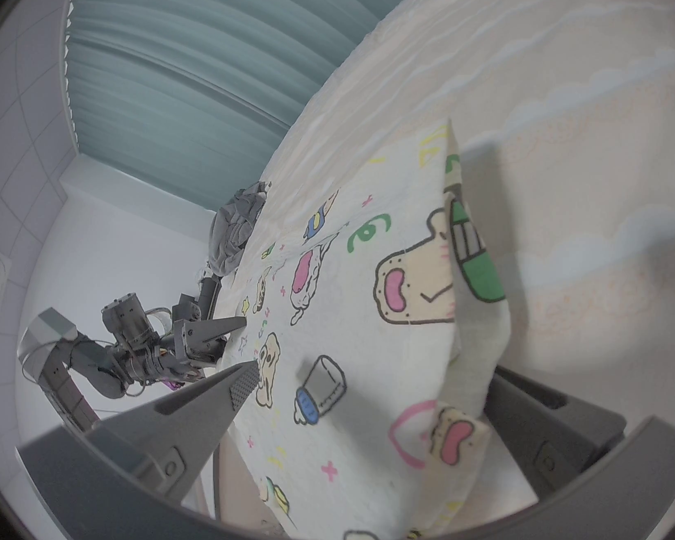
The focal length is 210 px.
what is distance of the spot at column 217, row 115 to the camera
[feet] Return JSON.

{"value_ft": 4.2}

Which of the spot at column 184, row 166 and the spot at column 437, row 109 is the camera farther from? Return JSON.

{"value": "spot at column 184, row 166"}

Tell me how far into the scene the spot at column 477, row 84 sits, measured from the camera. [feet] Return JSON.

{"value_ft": 0.3}

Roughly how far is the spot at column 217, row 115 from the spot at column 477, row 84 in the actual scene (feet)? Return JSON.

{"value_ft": 6.2}

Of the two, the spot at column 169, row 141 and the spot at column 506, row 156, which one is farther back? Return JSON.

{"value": "spot at column 169, row 141"}

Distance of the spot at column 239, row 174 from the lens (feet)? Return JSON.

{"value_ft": 6.2}

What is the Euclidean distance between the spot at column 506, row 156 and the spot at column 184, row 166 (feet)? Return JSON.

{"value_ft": 8.5}

